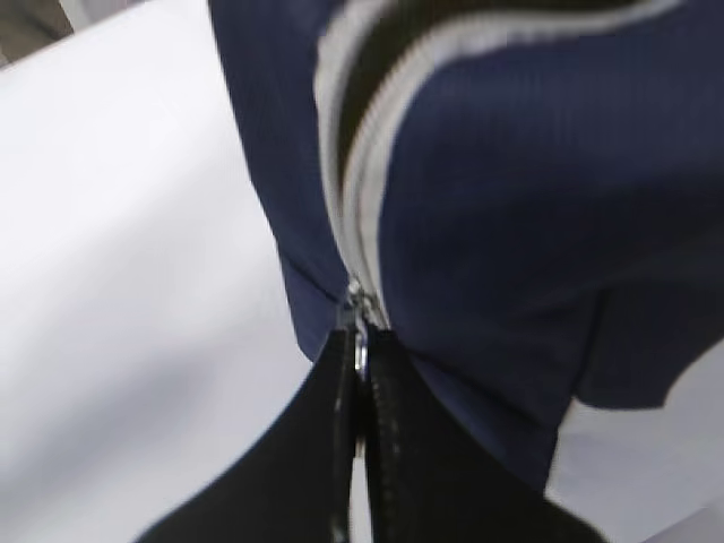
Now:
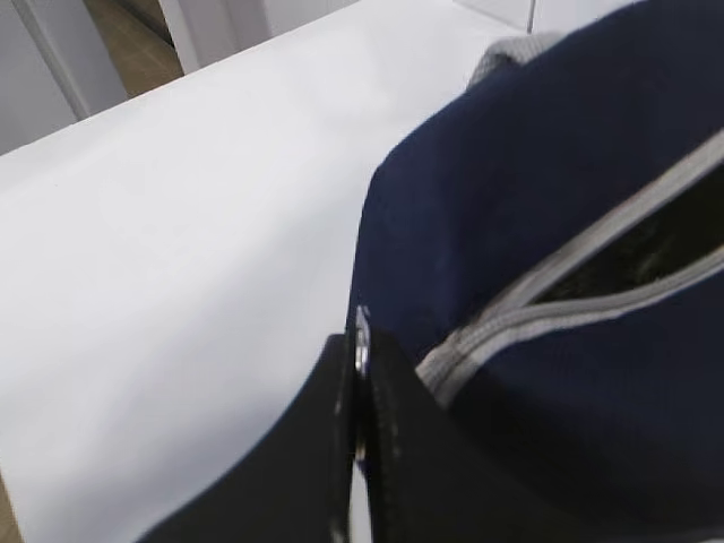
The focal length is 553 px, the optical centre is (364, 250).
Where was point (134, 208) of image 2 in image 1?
[1, 175]
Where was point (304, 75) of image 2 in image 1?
[195, 18]
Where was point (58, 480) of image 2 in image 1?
out of view
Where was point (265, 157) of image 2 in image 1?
[154, 103]
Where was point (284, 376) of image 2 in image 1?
[186, 325]
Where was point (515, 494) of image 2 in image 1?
on the gripper
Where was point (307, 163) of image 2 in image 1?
[202, 102]
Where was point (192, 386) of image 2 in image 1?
[74, 354]
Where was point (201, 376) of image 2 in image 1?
[84, 340]
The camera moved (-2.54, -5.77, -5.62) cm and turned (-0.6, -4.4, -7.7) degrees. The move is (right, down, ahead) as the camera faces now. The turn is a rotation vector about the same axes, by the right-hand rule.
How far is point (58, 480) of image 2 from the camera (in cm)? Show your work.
Same point in image 1: out of view, so can't triangulate
Estimated depth ~ 34.2 cm
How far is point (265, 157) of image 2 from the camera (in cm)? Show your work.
Same point in image 1: (154, 103)
Lens distortion: small
Corrected for the turn = (154, 103) rotated by (0.6, 4.4, 7.7) degrees = (222, 77)
Disparity in y = 77 - 157 = -80 px
Pixels from centre = 77 - 250 = -173 px
Depth = (focal length * move down - pixels from centre * move ahead) / disparity = (553 * (-5.77) - (-173) * (-5.62)) / (-80) = (-3190.81 - 972.26) / (-80) = -4163.07 / (-80) = 52.0 cm
